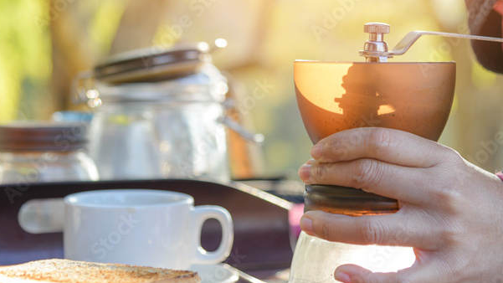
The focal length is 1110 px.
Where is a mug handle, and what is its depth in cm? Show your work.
Location: (226, 234)
Edge pixels: (213, 206), (213, 264)
Size in pixels = 264 − 206 = 58 px
Actual size ≈ 3.7 cm
Distance from the camera = focal length × actual size / size in pixels = 1110 × 3.7 / 58 = 70.8 cm
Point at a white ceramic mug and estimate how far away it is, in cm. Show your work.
Location: (142, 229)
Edge pixels: (65, 223), (233, 234)
Size in pixels = √((233 − 65)² + (234 − 223)²) = 168 px
Actual size ≈ 10.5 cm
Distance from the camera = focal length × actual size / size in pixels = 1110 × 10.5 / 168 = 69.4 cm
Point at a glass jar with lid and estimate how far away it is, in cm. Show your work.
Location: (159, 115)
Edge pixels: (72, 96), (261, 136)
Size in pixels = √((261 − 72)² + (136 − 96)²) = 193 px
Actual size ≈ 17.3 cm
Distance from the camera = focal length × actual size / size in pixels = 1110 × 17.3 / 193 = 99.5 cm
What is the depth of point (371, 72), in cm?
56.5
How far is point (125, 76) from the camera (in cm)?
95.7
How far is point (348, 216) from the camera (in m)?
0.567
